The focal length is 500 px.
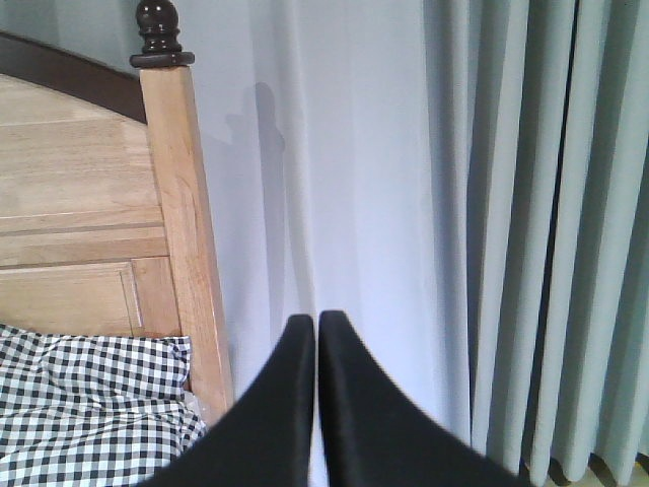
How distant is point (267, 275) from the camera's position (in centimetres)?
96.5

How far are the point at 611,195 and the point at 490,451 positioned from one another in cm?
67.5

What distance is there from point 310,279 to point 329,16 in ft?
1.43

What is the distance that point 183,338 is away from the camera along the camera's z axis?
0.86m

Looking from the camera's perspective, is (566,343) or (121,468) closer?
(121,468)

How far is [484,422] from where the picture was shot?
1.15 m

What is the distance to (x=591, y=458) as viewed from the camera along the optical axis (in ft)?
4.25

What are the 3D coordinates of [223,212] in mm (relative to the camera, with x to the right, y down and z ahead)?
(-168, -16, 935)

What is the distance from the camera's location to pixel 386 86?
33.70 inches

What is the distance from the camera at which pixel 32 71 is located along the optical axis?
2.447ft

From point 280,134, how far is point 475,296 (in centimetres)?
54.1

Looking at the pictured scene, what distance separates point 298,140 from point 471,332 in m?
0.59

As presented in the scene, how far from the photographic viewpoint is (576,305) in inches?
43.96

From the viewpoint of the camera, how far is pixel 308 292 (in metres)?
0.90

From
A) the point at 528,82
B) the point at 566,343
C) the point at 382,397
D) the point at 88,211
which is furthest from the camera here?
the point at 566,343

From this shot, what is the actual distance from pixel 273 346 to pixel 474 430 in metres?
0.53

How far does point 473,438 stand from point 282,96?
2.880 feet

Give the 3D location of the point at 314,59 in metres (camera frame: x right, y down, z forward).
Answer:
(0.001, -0.259, 0.809)

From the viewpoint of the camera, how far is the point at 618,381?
1172 millimetres

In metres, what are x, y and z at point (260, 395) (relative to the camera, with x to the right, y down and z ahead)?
(-0.009, 0.028, 0.082)

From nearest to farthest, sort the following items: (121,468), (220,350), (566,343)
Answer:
(121,468) < (220,350) < (566,343)

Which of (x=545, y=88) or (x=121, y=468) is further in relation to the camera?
(x=545, y=88)

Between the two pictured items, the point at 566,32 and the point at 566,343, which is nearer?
the point at 566,32
